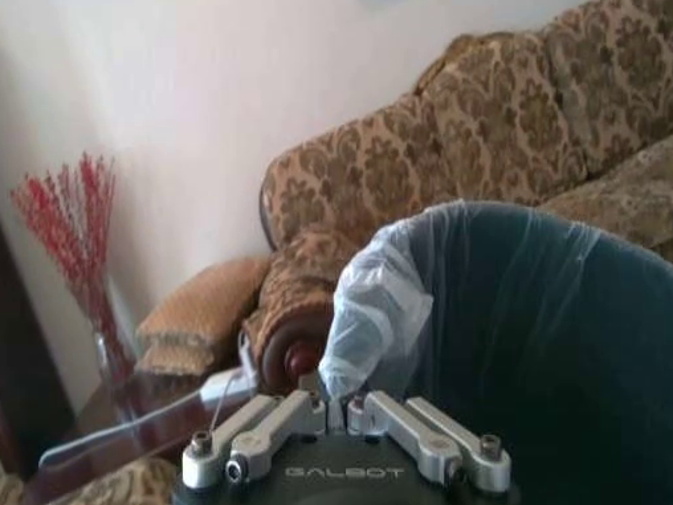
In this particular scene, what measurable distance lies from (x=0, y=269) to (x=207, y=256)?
2.889ft

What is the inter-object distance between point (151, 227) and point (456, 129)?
1392 mm

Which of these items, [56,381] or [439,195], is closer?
[439,195]

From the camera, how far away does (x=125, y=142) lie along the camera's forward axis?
1892mm

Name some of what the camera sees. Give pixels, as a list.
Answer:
- trash bin [542,345]

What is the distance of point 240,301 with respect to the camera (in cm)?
157.8

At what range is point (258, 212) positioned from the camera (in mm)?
1999

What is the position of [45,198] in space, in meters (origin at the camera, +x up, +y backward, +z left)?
(0.167, -1.679, 1.190)

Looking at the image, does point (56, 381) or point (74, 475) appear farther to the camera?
point (56, 381)

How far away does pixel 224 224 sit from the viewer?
6.529 ft

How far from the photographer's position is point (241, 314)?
1562 mm

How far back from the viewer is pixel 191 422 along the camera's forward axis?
1.317 metres

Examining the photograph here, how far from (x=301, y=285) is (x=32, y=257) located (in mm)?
1430

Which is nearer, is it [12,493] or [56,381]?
[12,493]

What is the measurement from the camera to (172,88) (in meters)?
1.897

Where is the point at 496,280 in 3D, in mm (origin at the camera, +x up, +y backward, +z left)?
(-16, -354, -128)

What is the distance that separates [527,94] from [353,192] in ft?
2.602

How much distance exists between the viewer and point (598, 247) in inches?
13.15
